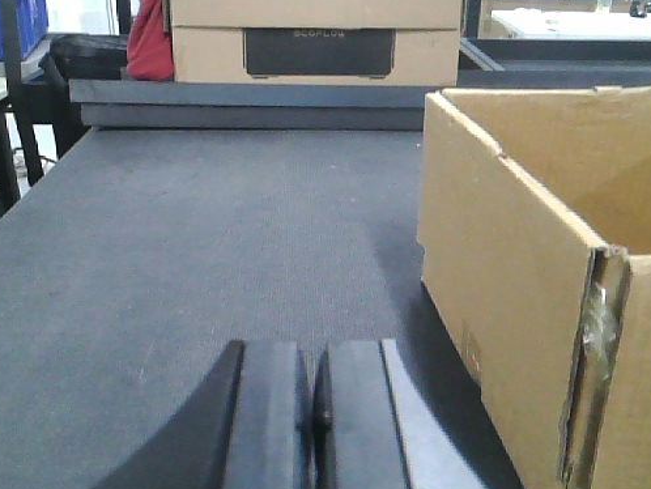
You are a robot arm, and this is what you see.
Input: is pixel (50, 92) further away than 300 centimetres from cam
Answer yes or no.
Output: No.
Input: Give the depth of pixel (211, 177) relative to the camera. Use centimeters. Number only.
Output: 86.1
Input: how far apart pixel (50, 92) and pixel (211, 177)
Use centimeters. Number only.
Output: 70.7
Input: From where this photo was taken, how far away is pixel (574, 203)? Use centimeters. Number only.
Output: 60.5
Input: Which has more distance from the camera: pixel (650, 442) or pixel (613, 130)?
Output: pixel (613, 130)
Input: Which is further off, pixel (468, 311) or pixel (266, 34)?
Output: pixel (266, 34)
